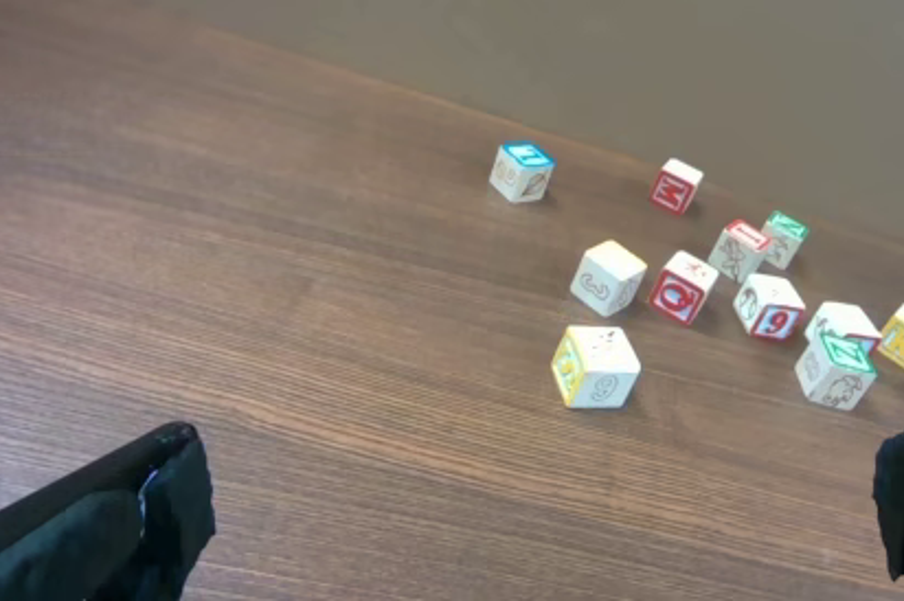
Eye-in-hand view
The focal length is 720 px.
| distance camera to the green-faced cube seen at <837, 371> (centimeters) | 40.6 |
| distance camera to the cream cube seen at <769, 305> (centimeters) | 44.4 |
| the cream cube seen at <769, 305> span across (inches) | 1.5 |
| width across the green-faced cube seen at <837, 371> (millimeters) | 42 |
